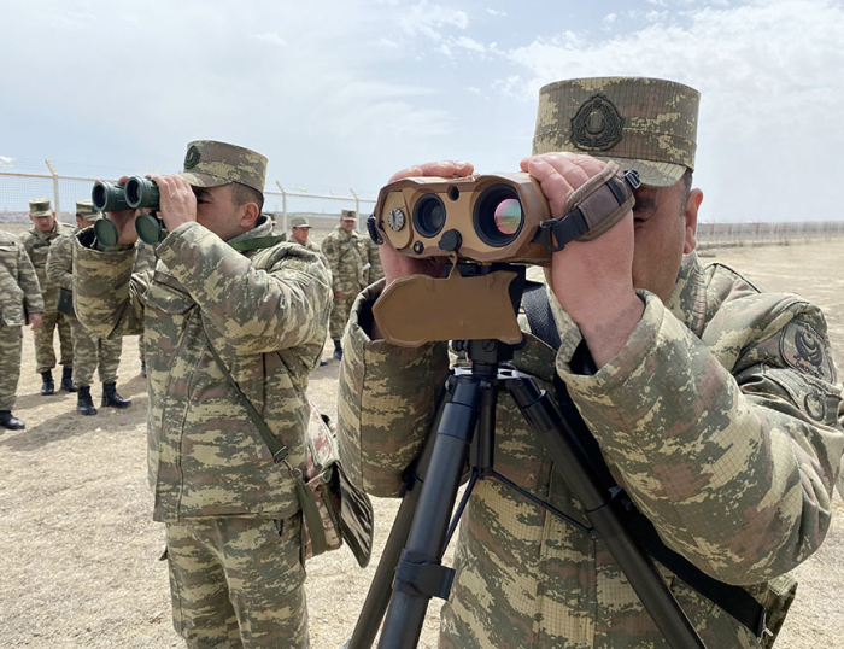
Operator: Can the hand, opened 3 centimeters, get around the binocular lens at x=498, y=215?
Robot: no
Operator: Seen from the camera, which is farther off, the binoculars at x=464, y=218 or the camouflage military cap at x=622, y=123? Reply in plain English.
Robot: The camouflage military cap is more distant.
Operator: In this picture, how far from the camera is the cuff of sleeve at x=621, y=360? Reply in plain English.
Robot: The camera is 77.3 centimeters from the cuff of sleeve at x=621, y=360.
